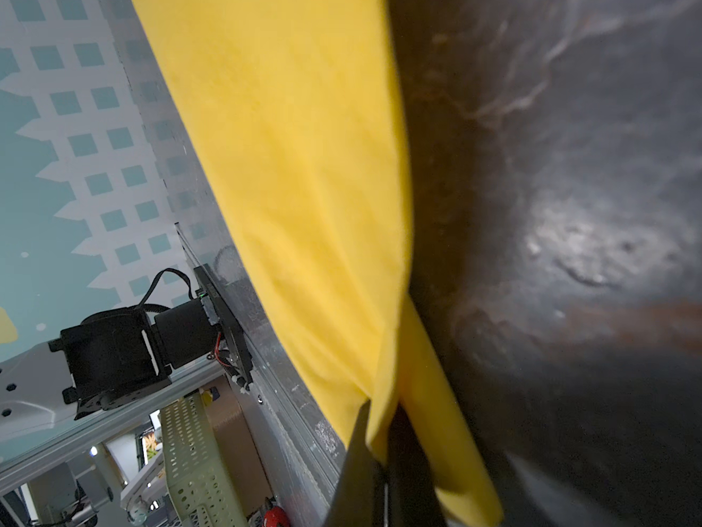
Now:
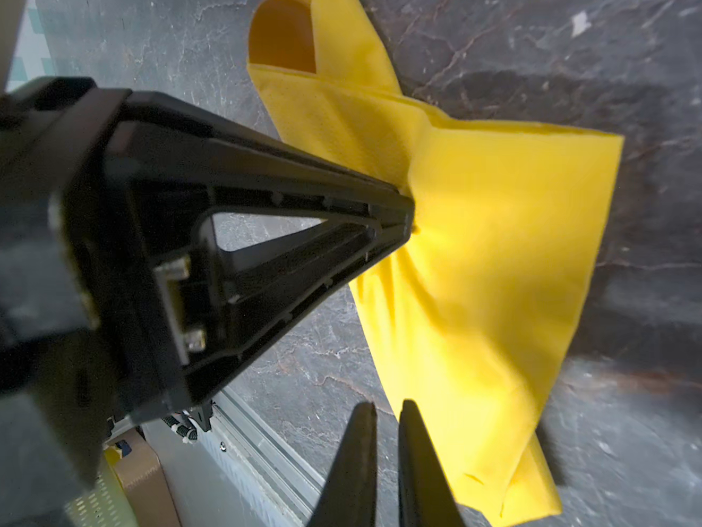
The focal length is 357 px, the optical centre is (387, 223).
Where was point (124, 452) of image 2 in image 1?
[214, 397]
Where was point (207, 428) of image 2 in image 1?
[250, 381]
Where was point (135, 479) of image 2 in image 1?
[221, 421]
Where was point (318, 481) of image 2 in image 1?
[319, 444]
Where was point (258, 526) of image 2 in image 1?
[296, 479]
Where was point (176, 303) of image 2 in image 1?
moved
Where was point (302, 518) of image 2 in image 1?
[318, 479]
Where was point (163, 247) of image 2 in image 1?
moved
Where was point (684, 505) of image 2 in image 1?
out of view
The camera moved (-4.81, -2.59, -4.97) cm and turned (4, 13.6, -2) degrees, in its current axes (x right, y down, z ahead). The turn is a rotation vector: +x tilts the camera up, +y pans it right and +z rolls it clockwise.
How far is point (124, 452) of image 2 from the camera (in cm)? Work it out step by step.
Same point in image 1: (214, 397)
Lens distortion: small, but non-square pixels can throw off triangulation
Depth ≈ 65.5 cm
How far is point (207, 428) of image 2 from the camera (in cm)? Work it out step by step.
Same point in image 1: (250, 381)
Lens distortion: small, but non-square pixels can throw off triangulation
Depth ≈ 36.5 cm
